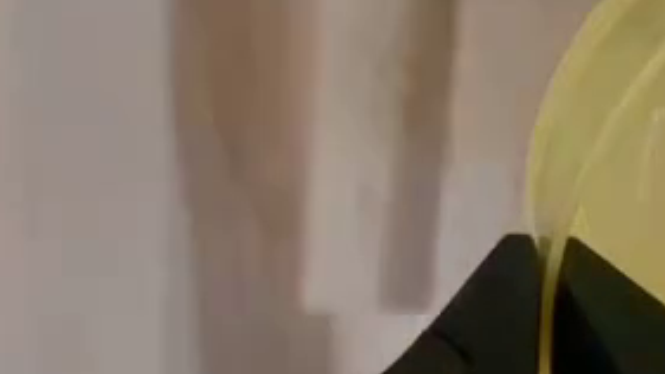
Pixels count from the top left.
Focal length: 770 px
The distance from the camera to point 564,339 is 83 mm.
The distance from the camera to point 323,339 is 288 mm.
The distance from the camera to point 450,22 is 250 mm.
The distance from the camera to point 446,332 is 75 mm.
